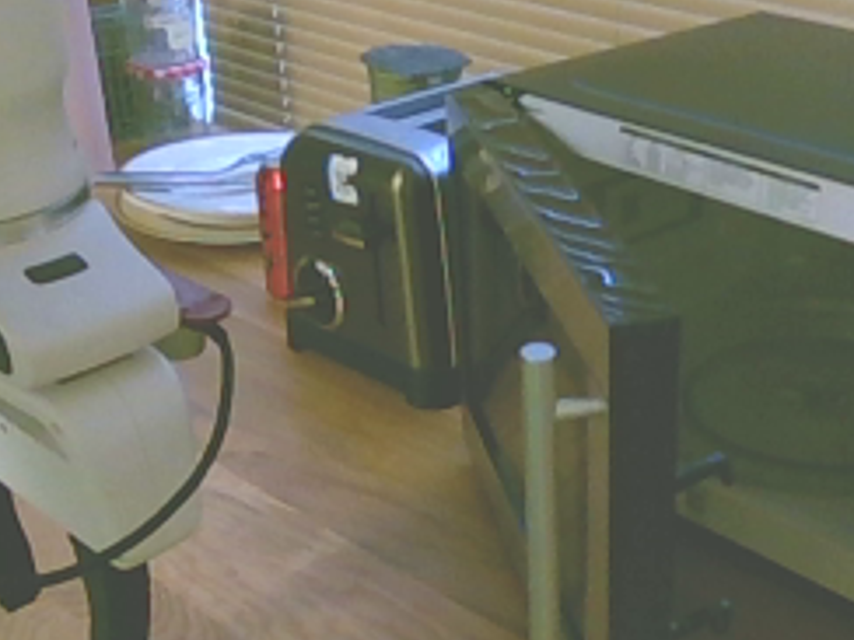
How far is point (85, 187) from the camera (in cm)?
51.3
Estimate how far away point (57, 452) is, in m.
0.509
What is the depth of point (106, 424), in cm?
48.5
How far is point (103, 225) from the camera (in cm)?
51.5
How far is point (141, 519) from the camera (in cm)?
50.4
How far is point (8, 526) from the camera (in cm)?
62.8
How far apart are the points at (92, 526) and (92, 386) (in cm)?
5.8
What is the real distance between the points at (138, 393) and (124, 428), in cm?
1.4
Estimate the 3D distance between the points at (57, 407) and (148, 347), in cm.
3.9
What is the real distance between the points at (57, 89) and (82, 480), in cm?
14.0
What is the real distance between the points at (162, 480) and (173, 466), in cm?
0.6
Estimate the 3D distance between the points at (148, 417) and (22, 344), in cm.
5.2
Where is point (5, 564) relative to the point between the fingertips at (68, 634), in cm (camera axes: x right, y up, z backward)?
-3.2, 3.1, -0.8
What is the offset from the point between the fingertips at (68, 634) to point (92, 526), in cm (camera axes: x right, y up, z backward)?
5.1, 5.5, 11.4
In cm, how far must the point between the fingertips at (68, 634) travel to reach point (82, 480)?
15.2
